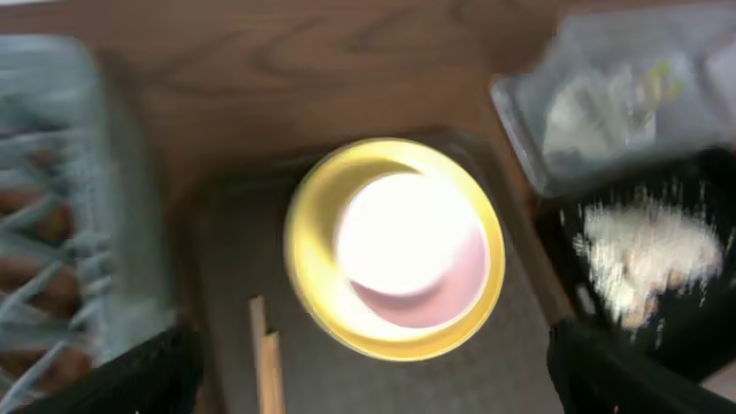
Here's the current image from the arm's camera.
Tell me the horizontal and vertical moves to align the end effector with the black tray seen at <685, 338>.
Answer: Move 31.1 centimeters right and 20.4 centimeters down to align with the black tray seen at <685, 338>.
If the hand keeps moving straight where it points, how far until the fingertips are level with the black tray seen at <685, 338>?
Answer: Around 20.1 centimeters to go.
